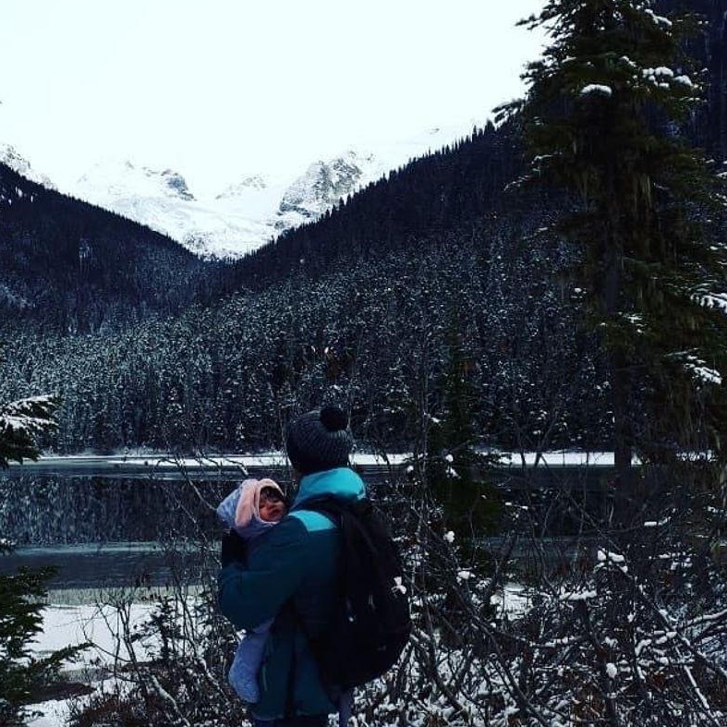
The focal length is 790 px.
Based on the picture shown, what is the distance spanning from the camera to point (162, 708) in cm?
683

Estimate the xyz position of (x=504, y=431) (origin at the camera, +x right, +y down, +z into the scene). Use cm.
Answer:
(118, 57, 660)

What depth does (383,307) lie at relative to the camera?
735 centimetres

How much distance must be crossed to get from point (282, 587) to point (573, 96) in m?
10.9

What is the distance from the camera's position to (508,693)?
172 inches

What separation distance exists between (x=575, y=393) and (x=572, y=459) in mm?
49569

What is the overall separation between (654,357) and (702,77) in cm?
501

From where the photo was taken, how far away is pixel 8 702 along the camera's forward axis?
663cm

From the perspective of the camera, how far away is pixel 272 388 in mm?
8083

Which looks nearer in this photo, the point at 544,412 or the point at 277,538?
the point at 277,538

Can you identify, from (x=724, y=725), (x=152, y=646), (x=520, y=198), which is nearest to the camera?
(x=724, y=725)

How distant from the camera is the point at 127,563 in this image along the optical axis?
2323 centimetres

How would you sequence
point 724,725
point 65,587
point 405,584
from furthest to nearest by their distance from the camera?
1. point 65,587
2. point 405,584
3. point 724,725

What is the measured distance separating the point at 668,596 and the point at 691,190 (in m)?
8.79

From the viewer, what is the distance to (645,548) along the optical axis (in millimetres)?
5068

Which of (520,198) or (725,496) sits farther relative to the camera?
(520,198)

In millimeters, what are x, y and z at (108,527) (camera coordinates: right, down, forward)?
(-10234, 6613, 31463)

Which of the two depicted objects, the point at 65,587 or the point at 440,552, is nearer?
the point at 440,552

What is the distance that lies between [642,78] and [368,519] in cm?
1065

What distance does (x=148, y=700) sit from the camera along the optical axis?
22.7ft

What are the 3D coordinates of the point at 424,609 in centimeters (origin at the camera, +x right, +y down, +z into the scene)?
(42, 168, 533)

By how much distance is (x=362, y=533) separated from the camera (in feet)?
9.41

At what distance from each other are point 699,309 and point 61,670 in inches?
437
